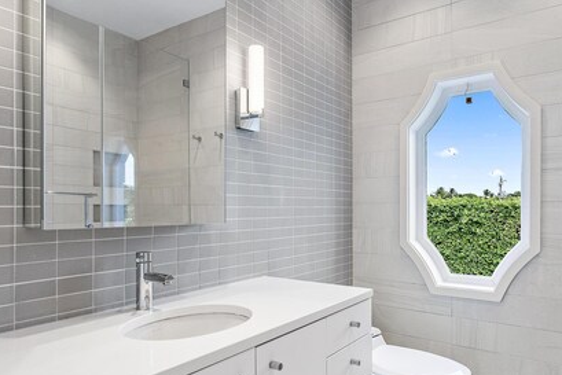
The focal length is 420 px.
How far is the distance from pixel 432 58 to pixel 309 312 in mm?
1711

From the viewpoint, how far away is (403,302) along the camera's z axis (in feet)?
7.82

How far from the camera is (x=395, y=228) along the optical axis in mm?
2434

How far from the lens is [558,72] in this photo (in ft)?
6.44

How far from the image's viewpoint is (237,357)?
3.31 feet

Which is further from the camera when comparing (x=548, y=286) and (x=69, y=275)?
(x=548, y=286)

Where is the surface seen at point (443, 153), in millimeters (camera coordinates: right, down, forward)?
(977, -203, 2469)

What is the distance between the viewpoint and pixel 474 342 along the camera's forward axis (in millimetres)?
2145

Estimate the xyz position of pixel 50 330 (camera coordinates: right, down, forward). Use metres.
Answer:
(-0.60, 0.37, 1.10)

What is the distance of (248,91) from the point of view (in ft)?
5.99

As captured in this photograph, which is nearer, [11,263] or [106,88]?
[11,263]

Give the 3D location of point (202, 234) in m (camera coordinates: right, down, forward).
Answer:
(-0.31, 0.19, 1.66)

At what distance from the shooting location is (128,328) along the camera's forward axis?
1.17 metres

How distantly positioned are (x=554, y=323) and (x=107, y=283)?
1.99 metres

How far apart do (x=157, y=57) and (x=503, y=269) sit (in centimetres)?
190

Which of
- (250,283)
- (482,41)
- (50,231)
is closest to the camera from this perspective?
(50,231)

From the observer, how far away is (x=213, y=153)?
5.47ft

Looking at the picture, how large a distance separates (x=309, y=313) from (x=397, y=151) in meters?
1.45

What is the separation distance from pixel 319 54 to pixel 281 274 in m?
1.23

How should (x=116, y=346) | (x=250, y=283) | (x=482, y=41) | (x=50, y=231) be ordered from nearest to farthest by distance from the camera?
1. (x=116, y=346)
2. (x=50, y=231)
3. (x=250, y=283)
4. (x=482, y=41)

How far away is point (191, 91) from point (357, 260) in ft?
4.94

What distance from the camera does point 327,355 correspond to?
53.1 inches
